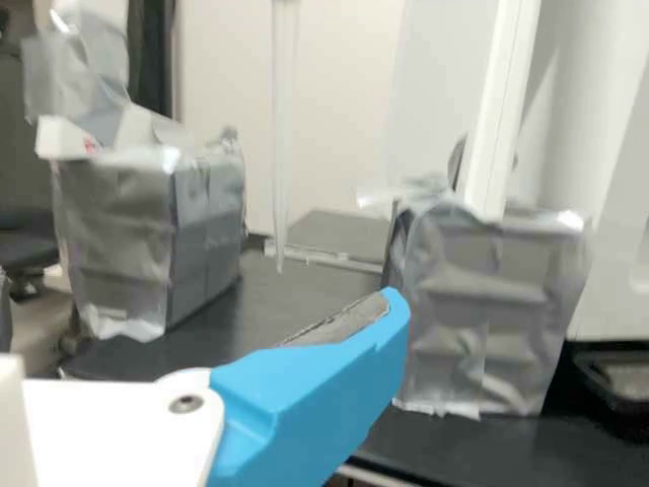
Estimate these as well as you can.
distance the spot at (170,300) to the spot at (23,182) (inches): 9.8
farther from lens, the spot at (211,290) or the spot at (481,175): spot at (211,290)
the spot at (170,300) range from camera (inches): 12.0
the spot at (23,182) depth estimate (inches): 17.1
extra depth of the spot at (321,137) over the spot at (522,25) (inches): 36.2
Euclidean distance the spot at (211,290) to the spot at (219,197) (inches): 3.0
